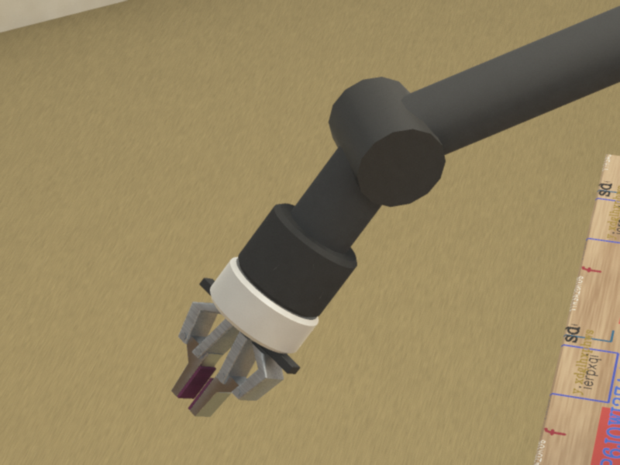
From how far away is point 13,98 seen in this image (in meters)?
3.384

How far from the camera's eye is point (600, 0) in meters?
3.635

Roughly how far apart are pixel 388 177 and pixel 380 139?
29 mm

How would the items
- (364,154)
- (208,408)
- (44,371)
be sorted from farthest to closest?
(44,371) > (208,408) > (364,154)

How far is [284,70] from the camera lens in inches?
135.79

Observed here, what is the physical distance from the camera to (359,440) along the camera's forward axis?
8.804ft

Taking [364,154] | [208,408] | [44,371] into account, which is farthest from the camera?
[44,371]

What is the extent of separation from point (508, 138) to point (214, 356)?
210.2cm

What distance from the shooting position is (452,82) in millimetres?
1162

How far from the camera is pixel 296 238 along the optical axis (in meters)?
1.164

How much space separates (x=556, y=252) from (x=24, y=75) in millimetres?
1026

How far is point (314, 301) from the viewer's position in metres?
1.179

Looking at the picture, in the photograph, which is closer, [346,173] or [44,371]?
[346,173]

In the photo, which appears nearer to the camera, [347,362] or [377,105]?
[377,105]

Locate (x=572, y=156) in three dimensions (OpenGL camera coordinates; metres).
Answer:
(0.433, 0.125, -3.226)

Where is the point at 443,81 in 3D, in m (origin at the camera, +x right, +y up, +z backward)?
(0.080, 0.090, -1.167)

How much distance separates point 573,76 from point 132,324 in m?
1.798

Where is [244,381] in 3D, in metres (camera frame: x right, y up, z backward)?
(-0.040, -0.091, -1.195)

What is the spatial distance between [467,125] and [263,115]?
2.189 metres

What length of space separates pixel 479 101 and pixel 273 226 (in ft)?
0.471

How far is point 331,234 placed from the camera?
117.0 cm

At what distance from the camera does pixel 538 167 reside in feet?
10.512

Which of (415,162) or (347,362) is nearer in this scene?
(415,162)
